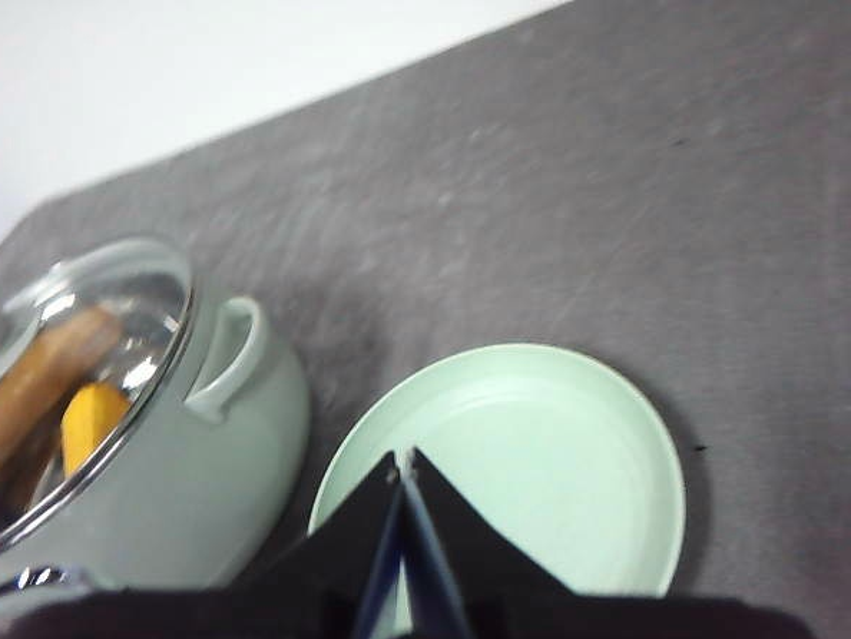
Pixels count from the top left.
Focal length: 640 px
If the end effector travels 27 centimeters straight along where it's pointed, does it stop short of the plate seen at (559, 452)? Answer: no
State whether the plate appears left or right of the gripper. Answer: Right, no doubt.
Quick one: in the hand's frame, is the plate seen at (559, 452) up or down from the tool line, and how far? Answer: Go 10.8 centimeters down.
